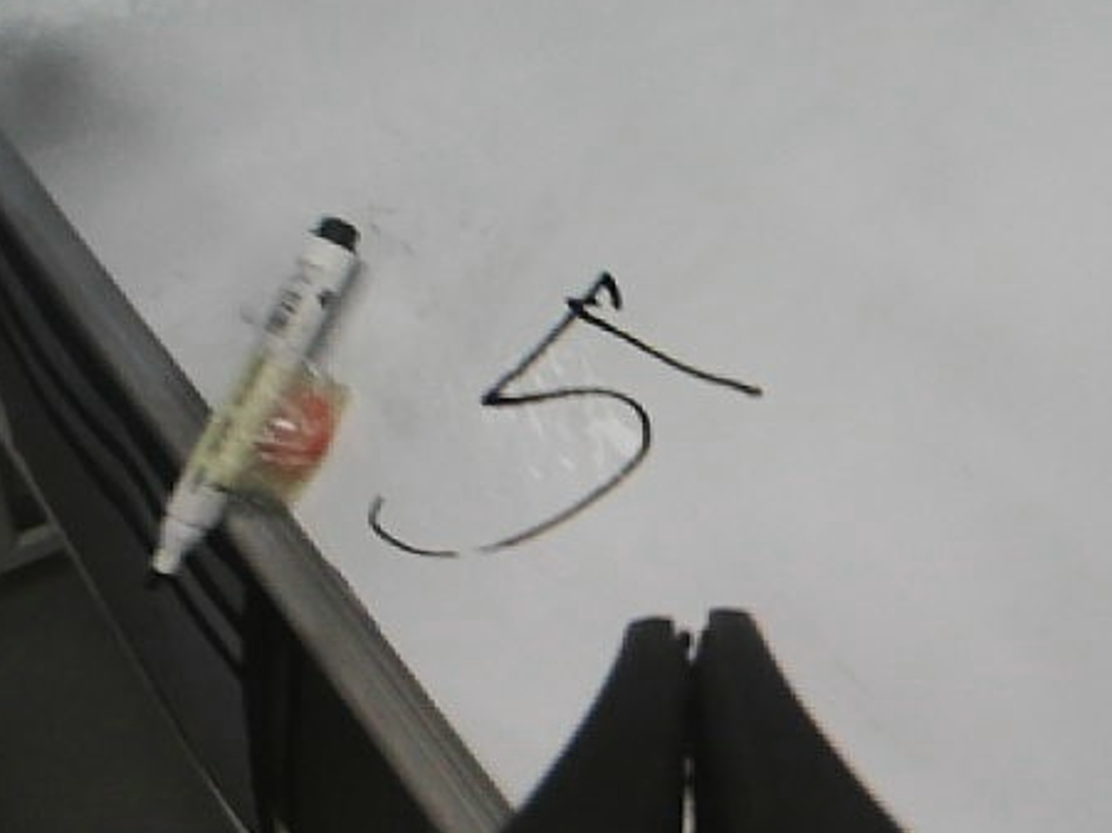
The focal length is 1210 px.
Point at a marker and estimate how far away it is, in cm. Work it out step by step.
Pixel: (305, 310)
Edges: (158, 571), (349, 225)
Size in pixels = √((349 − 158)² + (571 − 225)²) = 395 px
True size ≈ 12.0 cm
Distance from the camera = focal length × true size ÷ size in pixels = 1210 × 12.0 ÷ 395 = 36.8 cm
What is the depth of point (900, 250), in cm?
32.7
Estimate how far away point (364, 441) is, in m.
0.38
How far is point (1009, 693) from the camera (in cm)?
28.7
